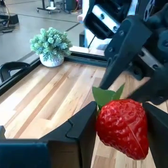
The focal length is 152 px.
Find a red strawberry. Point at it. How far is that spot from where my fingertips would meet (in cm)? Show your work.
Where the fingertips would meet: pixel (119, 111), depth ≈ 11.0 cm
Red strawberry: pixel (123, 125), depth ≈ 8.1 cm
Ahead = object depth − fingertip depth = 8.1 − 11.0 = -2.9 cm
Right of the fingertips ≈ -0.1 cm
Down from the fingertips ≈ 0.3 cm
Total distance = √(ahead² + right² + down²) = √((-2.9)² + (-0.1)² + 0.3²) = 2.9 cm
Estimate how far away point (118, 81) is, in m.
0.573
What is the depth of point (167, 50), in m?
0.148
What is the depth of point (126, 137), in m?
0.081
